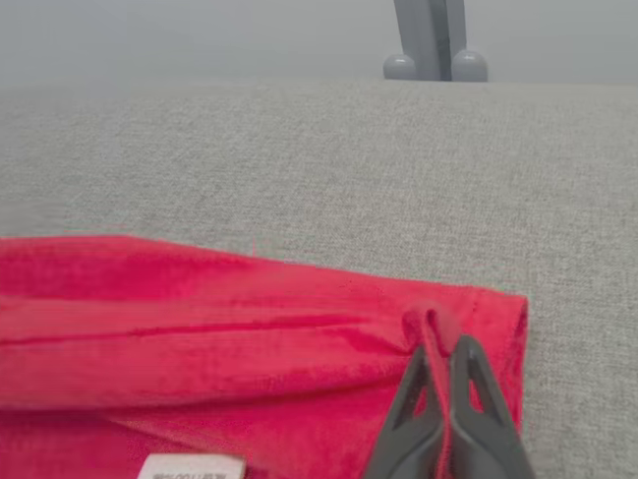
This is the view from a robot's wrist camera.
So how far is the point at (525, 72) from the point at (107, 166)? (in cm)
41.2

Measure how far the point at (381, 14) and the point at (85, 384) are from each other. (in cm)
48.1

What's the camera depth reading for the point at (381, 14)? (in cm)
52.1

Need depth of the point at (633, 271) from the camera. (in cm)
13.6

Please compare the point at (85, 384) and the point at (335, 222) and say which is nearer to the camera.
point at (85, 384)

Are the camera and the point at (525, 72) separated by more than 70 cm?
No.

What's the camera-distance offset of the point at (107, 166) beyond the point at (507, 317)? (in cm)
13.5

